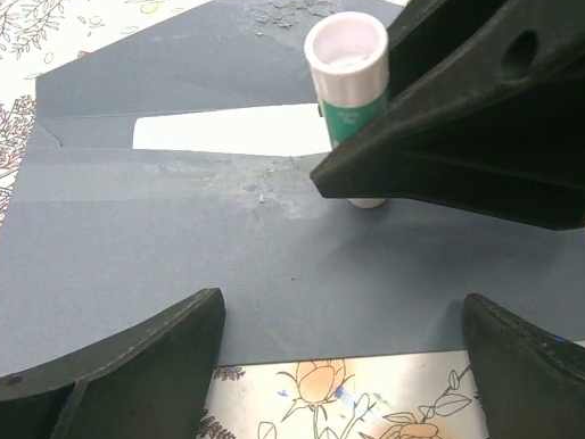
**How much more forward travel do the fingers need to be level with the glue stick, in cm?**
2.8 cm

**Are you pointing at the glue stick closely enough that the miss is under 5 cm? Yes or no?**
No

